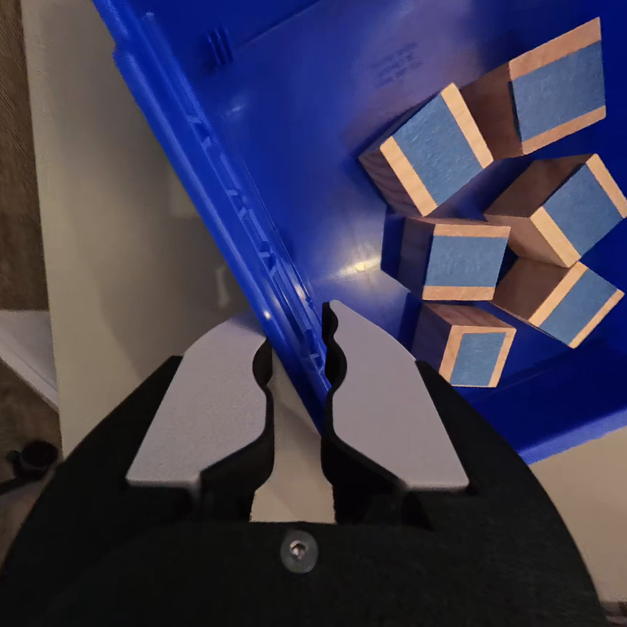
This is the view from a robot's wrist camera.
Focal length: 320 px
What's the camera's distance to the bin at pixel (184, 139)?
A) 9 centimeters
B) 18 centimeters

A

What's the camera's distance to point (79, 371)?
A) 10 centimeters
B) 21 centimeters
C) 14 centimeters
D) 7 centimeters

B

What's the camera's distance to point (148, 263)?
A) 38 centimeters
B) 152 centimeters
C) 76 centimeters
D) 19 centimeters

D

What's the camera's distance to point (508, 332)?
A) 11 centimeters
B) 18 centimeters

B

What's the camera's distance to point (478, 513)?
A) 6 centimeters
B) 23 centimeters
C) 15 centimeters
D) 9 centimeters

A

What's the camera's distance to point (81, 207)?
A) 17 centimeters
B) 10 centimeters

A

